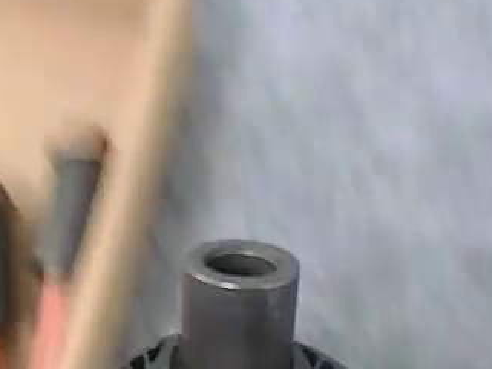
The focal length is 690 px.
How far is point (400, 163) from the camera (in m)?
0.23
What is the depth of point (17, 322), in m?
0.20
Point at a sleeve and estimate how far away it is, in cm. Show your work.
Position in the image: (238, 357)
Opposite edges: (181, 354), (293, 360)
Size in pixels = √((293 − 181)² + (360 − 354)²) = 112 px
Real size ≈ 1.8 cm
Depth = focal length × real size / size in pixels = 690 × 1.8 / 112 = 11.1 cm
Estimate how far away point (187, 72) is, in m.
0.24
